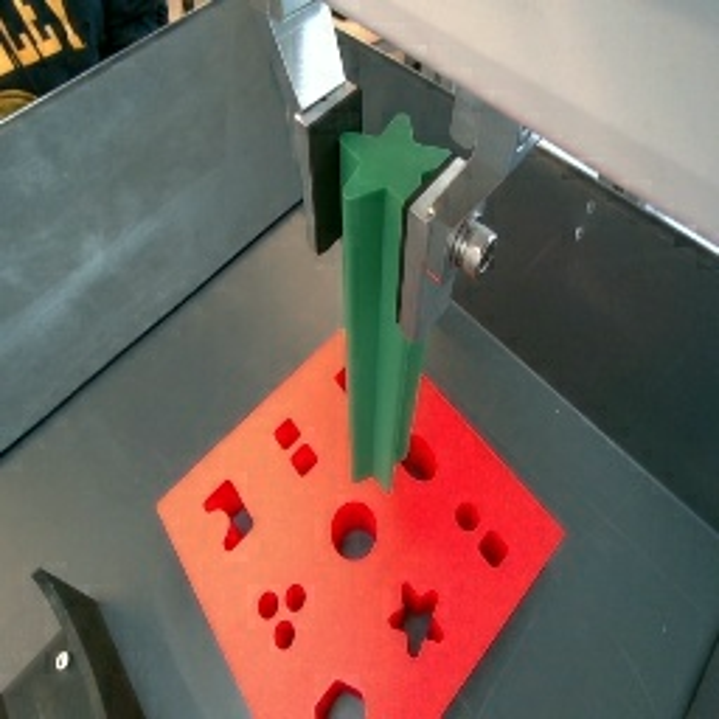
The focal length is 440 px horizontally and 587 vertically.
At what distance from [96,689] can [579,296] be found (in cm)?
43.5

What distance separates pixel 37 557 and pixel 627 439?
541 mm

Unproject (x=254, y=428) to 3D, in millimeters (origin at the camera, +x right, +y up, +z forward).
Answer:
(-85, -45, 382)

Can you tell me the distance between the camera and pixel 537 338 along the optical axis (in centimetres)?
43.0

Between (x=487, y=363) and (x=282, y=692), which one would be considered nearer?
(x=282, y=692)

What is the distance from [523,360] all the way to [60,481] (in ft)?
1.550

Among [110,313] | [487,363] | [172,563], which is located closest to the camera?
[172,563]

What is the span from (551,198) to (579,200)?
0.93 inches

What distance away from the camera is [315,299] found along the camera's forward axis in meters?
0.507

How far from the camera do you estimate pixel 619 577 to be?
13.93 inches

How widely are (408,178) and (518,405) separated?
1.108ft

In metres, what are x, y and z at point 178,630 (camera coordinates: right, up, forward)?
(-0.143, -0.168, 0.359)

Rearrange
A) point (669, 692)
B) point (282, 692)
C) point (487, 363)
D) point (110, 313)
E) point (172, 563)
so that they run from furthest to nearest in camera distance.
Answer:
point (110, 313), point (487, 363), point (172, 563), point (669, 692), point (282, 692)

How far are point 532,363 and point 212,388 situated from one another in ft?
1.089

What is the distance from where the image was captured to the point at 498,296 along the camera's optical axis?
0.448m

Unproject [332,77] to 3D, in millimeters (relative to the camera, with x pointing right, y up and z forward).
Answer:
(-6, 66, 137)

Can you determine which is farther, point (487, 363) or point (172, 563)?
point (487, 363)

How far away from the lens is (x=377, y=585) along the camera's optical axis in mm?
318

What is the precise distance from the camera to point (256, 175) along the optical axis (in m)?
0.551

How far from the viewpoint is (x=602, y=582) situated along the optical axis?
0.353 m

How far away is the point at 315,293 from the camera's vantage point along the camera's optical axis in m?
0.511

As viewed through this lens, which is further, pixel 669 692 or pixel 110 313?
pixel 110 313

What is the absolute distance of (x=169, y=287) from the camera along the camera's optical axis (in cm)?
51.1
